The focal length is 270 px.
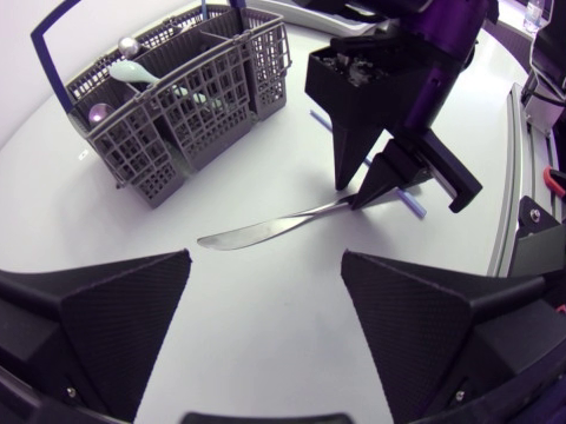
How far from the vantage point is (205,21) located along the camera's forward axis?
0.226 meters

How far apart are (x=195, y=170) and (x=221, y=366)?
0.633 feet

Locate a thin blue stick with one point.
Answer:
[416,205]

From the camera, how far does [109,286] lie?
0.053 m

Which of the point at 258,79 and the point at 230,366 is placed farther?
the point at 258,79

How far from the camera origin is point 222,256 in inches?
9.04

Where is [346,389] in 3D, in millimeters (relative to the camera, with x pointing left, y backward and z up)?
(-51, -171, -138)

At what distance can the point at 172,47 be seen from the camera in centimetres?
22.0

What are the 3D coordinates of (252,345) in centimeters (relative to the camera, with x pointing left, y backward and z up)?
(2.2, -19.2, -10.6)

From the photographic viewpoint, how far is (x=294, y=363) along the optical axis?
184 millimetres

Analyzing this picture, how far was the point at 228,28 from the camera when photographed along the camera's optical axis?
0.819ft

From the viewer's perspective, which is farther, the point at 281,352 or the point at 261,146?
the point at 261,146

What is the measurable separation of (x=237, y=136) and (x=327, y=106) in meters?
0.172

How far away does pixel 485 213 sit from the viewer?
0.748 feet

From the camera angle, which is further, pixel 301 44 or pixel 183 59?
pixel 301 44

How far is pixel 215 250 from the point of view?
0.762 feet

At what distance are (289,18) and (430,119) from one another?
1.399 feet

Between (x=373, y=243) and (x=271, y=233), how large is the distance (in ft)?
0.297
